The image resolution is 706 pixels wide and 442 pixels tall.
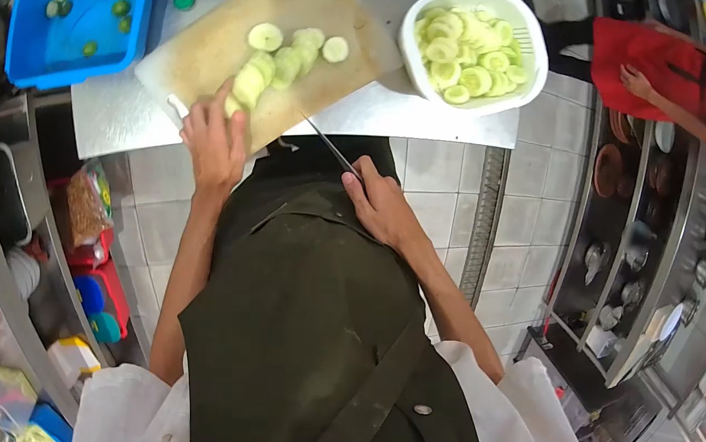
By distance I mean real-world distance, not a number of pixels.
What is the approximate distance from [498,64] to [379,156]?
1.218 feet

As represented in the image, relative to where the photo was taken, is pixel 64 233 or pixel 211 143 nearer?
pixel 211 143

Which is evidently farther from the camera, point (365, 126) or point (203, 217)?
point (365, 126)

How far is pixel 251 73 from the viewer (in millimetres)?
422

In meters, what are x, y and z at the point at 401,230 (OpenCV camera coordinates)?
(0.066, 0.012, 0.458)

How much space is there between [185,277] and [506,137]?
603mm

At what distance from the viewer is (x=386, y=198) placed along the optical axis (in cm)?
46.0

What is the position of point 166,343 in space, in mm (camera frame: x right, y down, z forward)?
(-225, 144, 344)

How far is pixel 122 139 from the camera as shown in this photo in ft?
1.425

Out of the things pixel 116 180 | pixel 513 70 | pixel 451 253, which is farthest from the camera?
pixel 451 253

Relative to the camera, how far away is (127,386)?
0.802 feet

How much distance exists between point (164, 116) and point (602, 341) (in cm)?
216.8

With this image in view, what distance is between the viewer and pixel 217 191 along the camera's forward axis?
0.434 metres

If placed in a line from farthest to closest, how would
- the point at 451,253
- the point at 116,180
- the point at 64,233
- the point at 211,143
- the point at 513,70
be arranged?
1. the point at 451,253
2. the point at 116,180
3. the point at 64,233
4. the point at 513,70
5. the point at 211,143

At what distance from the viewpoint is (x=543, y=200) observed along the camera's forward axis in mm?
1801

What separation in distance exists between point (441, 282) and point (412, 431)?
26.5 centimetres

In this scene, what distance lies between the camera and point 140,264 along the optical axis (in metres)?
1.358

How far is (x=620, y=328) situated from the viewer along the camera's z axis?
1596mm

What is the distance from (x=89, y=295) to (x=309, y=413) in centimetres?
134.5

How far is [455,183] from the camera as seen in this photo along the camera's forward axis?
162.0cm

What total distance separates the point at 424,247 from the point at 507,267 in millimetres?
1709

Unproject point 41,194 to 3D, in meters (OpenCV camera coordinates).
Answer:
(-0.871, -0.117, 0.653)

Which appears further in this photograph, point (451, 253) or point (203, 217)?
point (451, 253)
